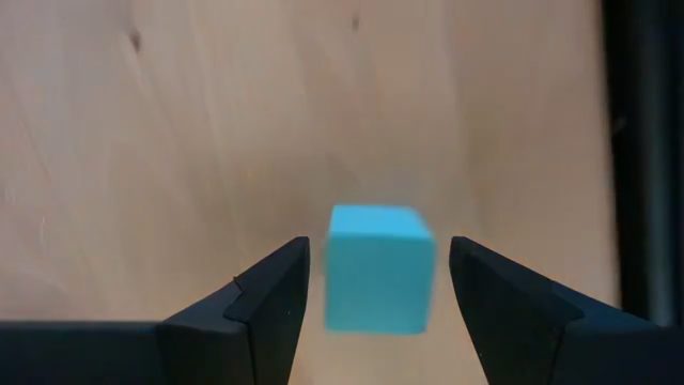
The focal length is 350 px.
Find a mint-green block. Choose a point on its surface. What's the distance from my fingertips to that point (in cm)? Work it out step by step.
Where the fingertips would meet: at (377, 256), depth ~ 11.0 cm
Mint-green block: at (378, 268), depth ~ 9.7 cm
Forward = object depth - fingertip depth = 9.7 - 11.0 = -1.3 cm
Right of the fingertips ~ -0.1 cm
Down from the fingertips ~ 0.1 cm
Straight-line distance = sqrt(forward**2 + right**2 + down**2) = sqrt((-1.3)**2 + (-0.1)**2 + 0.1**2) = 1.3 cm
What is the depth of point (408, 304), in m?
0.10
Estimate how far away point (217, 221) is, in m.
0.12
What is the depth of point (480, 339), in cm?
8.1
